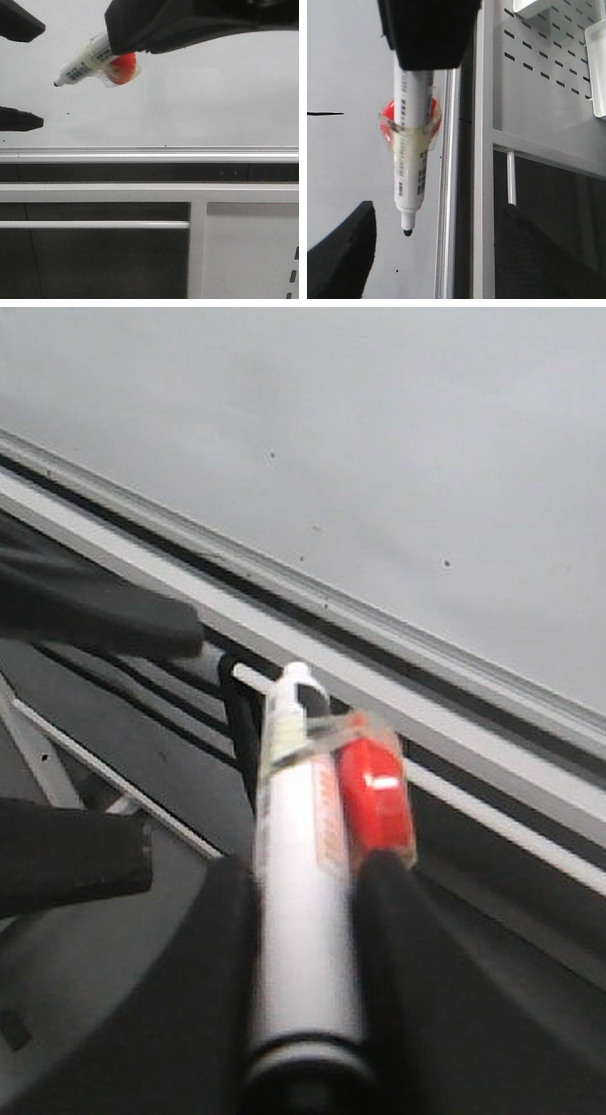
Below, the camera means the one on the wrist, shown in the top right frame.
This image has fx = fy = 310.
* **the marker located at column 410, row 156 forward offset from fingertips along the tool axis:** 19 millimeters
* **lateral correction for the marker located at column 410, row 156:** left
